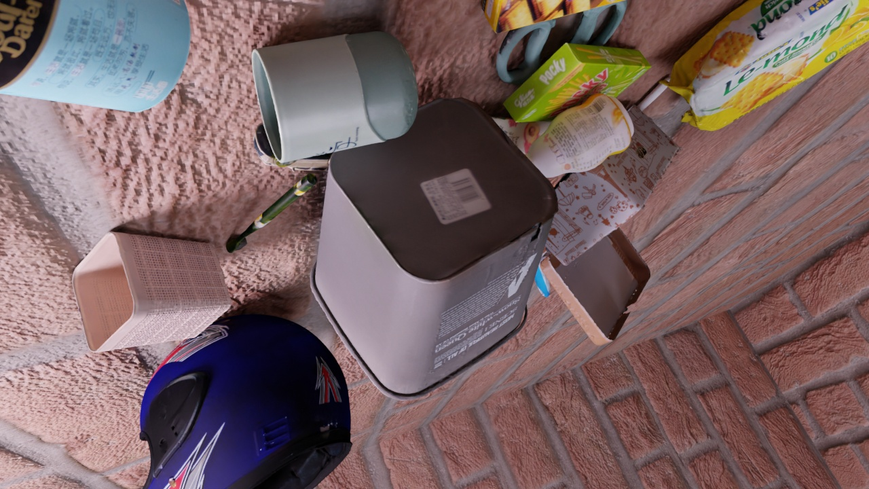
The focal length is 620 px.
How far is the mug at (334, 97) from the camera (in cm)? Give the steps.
Edge pixels: (260, 109), (415, 75)
Real size ≈ 12.2 cm
Size in pixels = √((415 - 260)² + (109 - 75)²) = 159 px
Depth = focal length × real size / size in pixels = 620 × 12.2 / 159 = 47.6 cm
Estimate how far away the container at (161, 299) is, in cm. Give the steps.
Edge pixels: (74, 293), (228, 293)
Real size ≈ 15.2 cm
Size in pixels = 228 - 74 = 154 px
Depth = focal length × real size / size in pixels = 620 × 15.2 / 154 = 61.2 cm
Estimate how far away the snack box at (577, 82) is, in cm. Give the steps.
Edge pixels: (503, 105), (645, 58)
Real size ≈ 14.7 cm
Size in pixels = √((645 - 503)² + (105 - 58)²) = 150 px
Depth = focal length × real size / size in pixels = 620 × 14.7 / 150 = 60.8 cm
